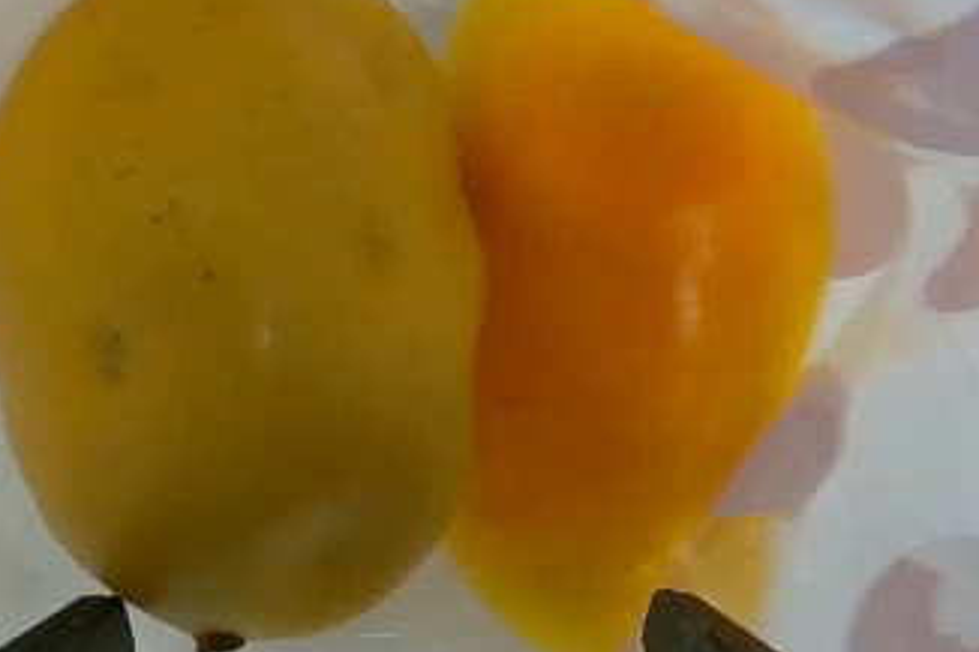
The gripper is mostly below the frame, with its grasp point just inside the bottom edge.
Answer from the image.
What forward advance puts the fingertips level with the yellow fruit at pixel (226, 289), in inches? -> 0.5 in
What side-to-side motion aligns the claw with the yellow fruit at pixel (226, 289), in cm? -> left: 1.7 cm
